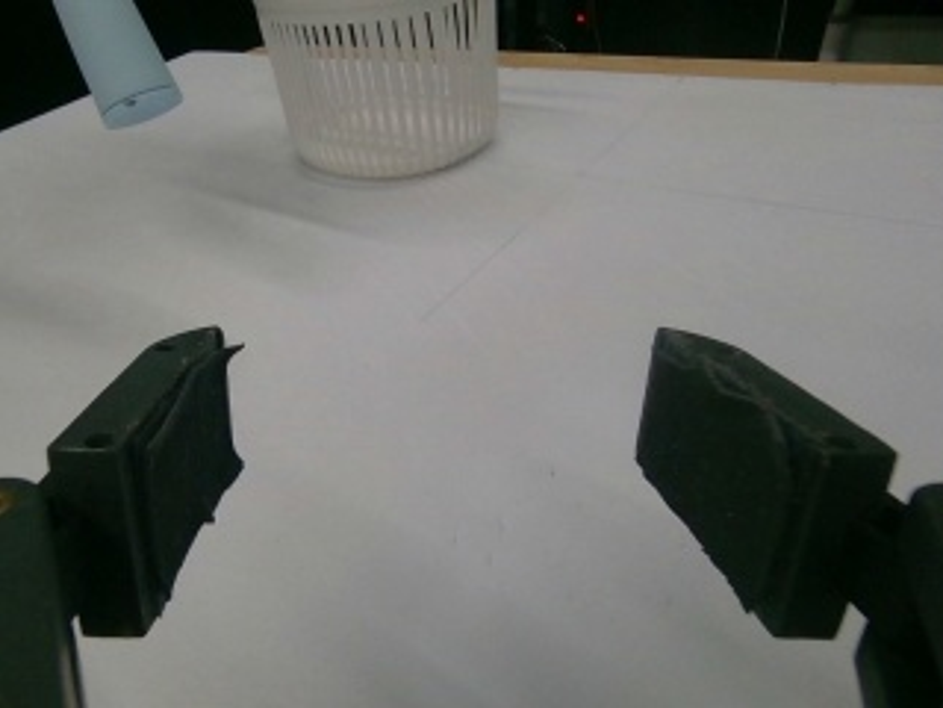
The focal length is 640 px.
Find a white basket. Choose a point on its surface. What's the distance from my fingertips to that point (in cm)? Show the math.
Where the fingertips would meet: at (435, 391), depth ≈ 11.2 cm
White basket: at (384, 66), depth ≈ 30.1 cm
Forward = object depth − fingertip depth = 30.1 − 11.2 = 18.9 cm
Right of the fingertips ≈ -0.9 cm
Down from the fingertips ≈ -14.1 cm
Straight-line distance = √(forward² + right² + down²) = √(18.9² + (-0.9)² + (-14.1)²) = 23.6 cm
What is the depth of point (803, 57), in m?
1.377
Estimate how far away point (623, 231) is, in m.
0.269
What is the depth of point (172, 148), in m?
0.446
